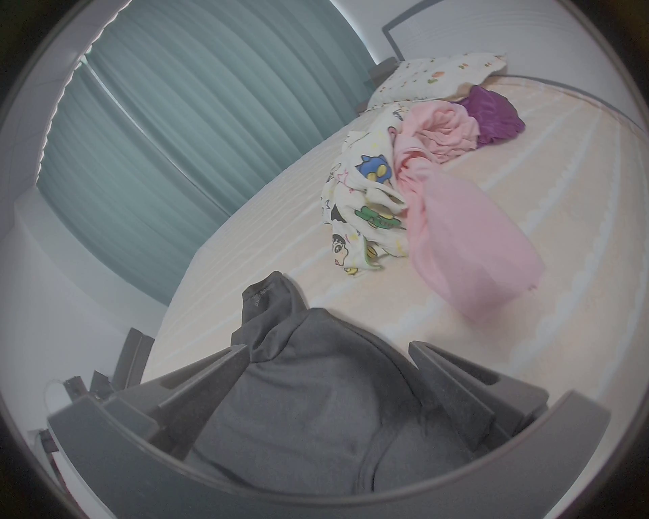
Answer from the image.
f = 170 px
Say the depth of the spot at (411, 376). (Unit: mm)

105 mm

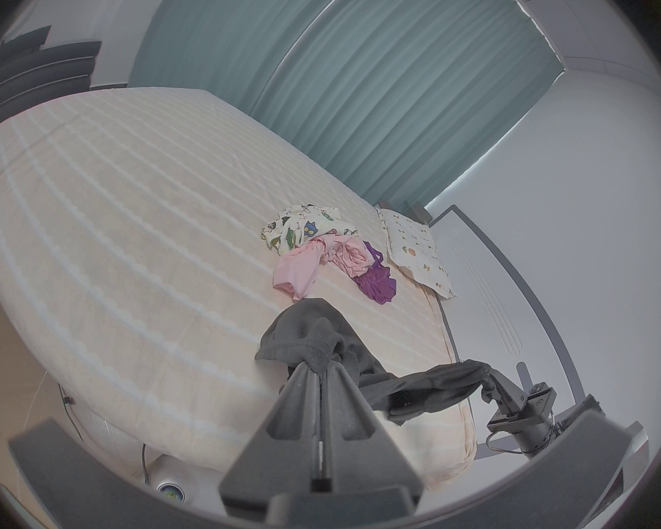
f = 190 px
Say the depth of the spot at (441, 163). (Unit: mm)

1425 mm

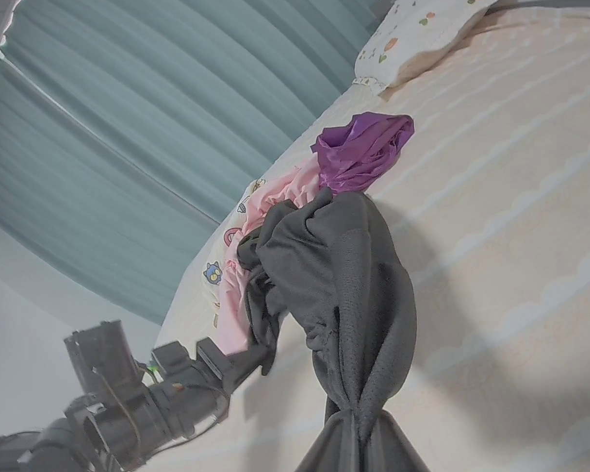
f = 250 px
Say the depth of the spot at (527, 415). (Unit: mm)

67 mm

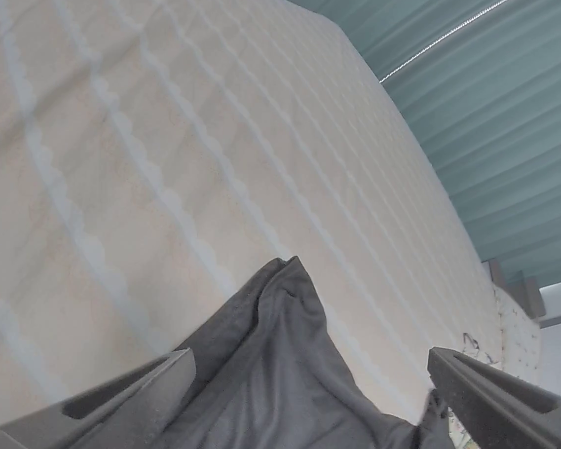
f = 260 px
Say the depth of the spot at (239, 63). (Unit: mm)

362 mm

